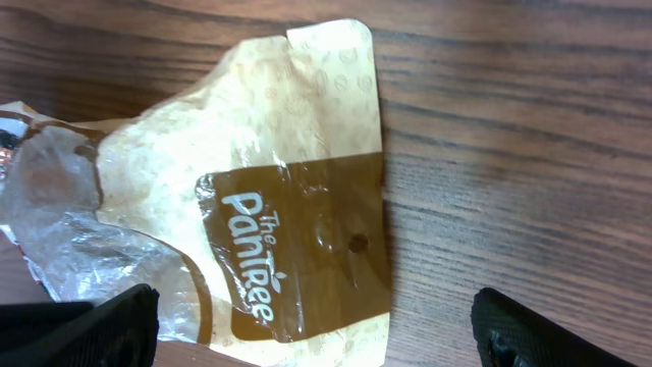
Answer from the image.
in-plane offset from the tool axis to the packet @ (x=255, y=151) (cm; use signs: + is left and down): (+2.2, -3.5)
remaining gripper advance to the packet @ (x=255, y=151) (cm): 3.0
